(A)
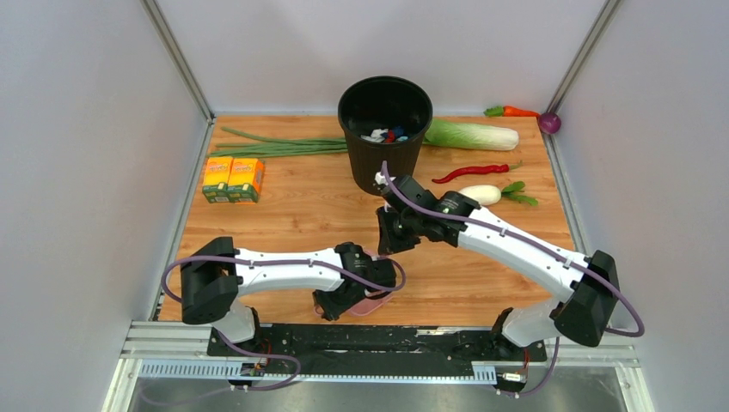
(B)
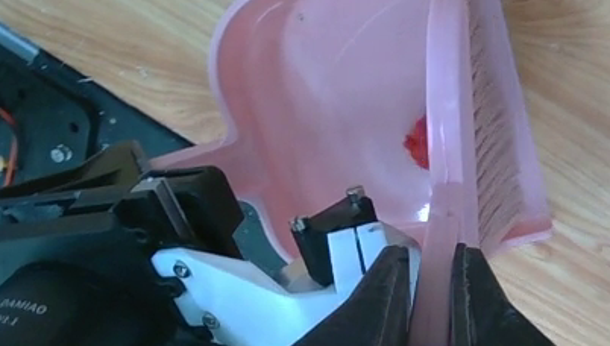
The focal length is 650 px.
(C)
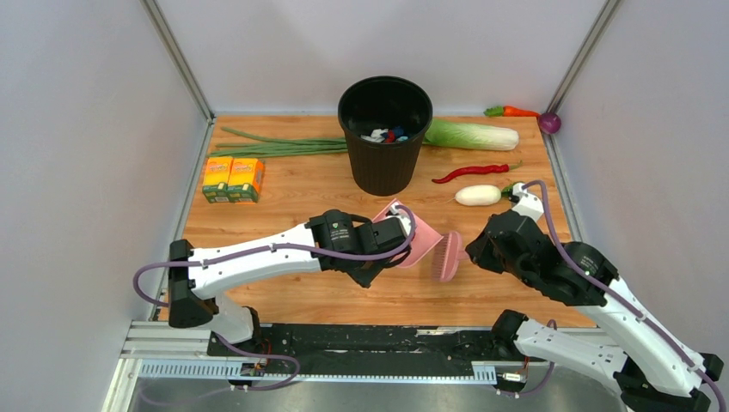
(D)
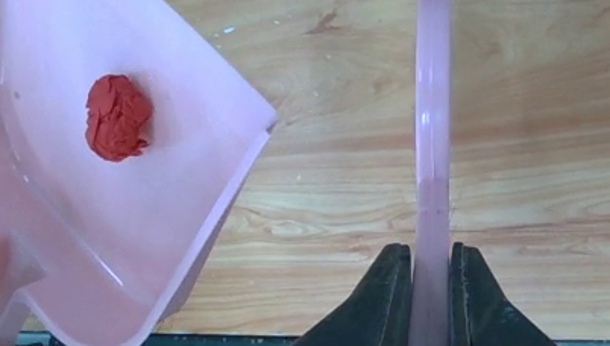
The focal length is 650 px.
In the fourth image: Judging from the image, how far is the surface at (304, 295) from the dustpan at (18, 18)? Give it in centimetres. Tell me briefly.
approx 24.9 cm
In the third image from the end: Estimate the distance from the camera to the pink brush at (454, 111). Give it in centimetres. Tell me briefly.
Roughly 18.0 cm.
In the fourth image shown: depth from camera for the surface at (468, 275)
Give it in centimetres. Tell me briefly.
About 11.5 cm.
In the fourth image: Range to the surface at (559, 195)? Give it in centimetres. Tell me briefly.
Estimated at 34.6 cm.
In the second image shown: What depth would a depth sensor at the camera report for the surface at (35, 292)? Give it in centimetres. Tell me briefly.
Roughly 19.9 cm.
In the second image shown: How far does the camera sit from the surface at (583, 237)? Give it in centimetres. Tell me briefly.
28.4 cm or so.
